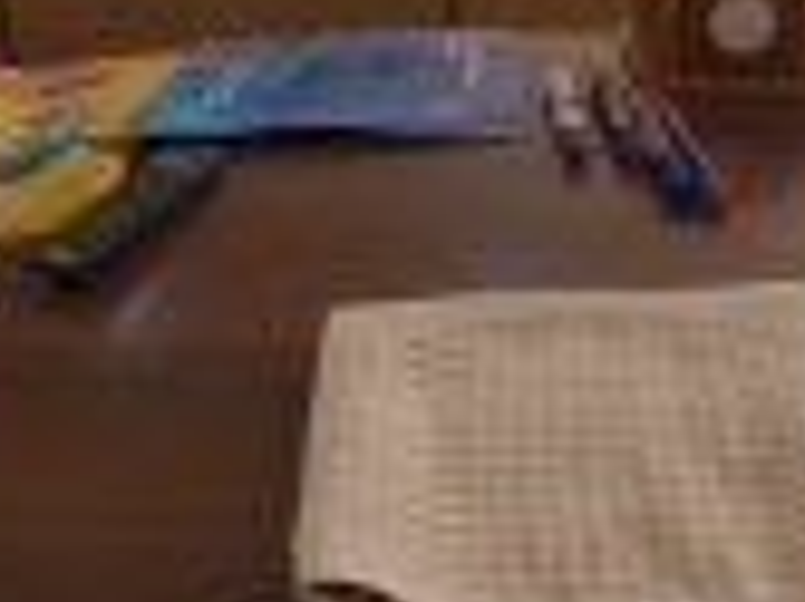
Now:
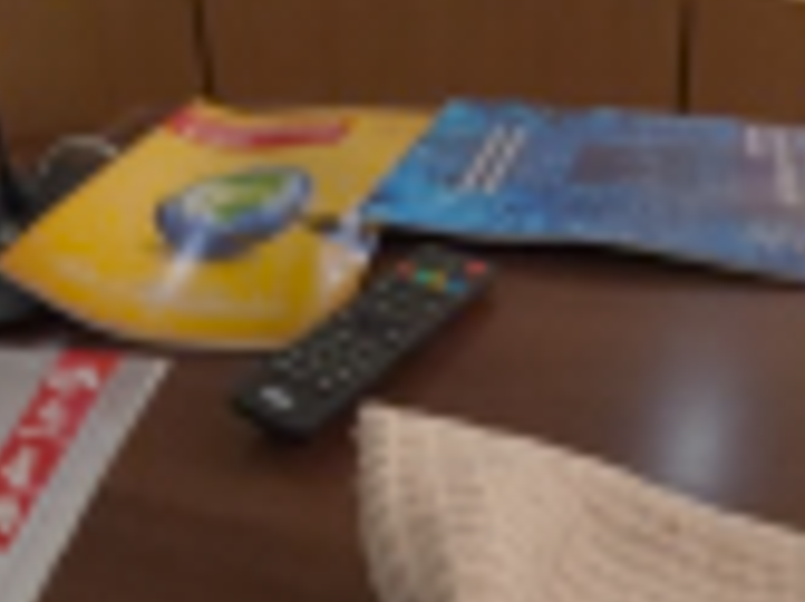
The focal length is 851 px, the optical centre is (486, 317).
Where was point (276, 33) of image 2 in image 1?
[73, 19]
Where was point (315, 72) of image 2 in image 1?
[112, 53]
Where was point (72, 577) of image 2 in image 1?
out of view
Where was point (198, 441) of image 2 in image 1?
[4, 299]
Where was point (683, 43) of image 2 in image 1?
out of view
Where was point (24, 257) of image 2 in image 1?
out of view
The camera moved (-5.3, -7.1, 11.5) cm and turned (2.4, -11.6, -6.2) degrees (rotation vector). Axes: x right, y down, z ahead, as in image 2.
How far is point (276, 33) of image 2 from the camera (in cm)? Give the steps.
In image 1: (73, 19)
Lens distortion: too large to triangulate
Depth by eye ≈ 247.6 cm
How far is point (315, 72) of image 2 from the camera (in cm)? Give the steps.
In image 1: (112, 53)
Lens distortion: too large to triangulate
Depth by eye ≈ 250.1 cm
